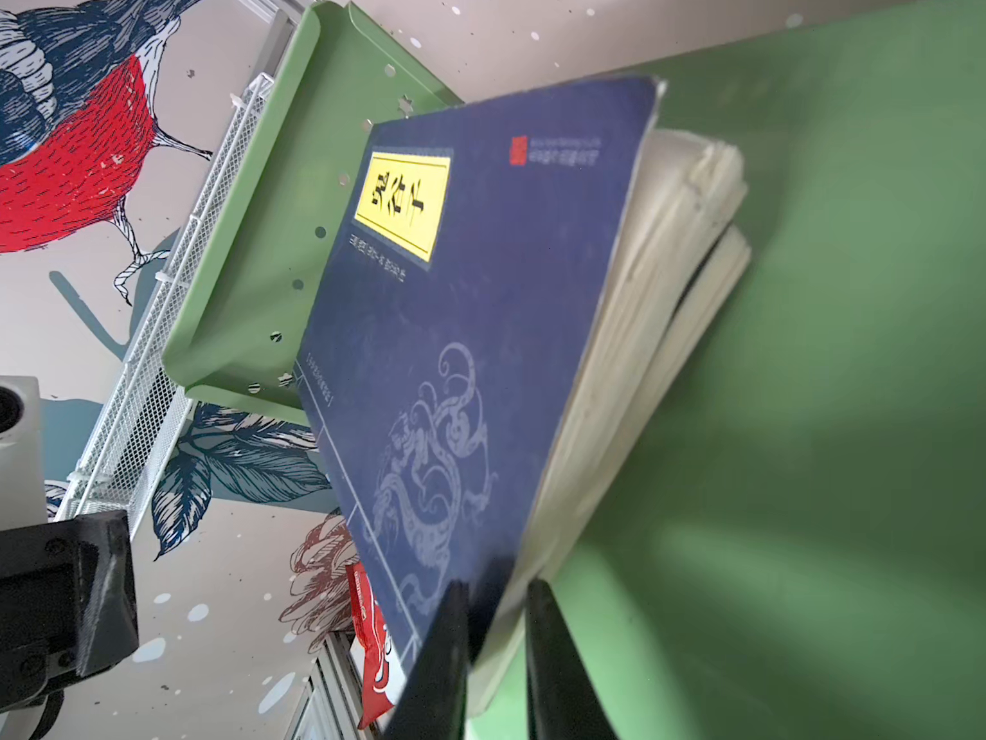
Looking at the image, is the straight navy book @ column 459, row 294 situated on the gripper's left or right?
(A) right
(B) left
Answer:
B
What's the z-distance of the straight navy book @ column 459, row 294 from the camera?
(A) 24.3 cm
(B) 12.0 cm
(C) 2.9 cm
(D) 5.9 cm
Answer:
B
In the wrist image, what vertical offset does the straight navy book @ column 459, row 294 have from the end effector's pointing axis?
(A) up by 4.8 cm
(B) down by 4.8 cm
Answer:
A
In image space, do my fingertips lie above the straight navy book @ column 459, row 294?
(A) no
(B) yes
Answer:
A
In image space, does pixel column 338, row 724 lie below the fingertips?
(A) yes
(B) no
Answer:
A
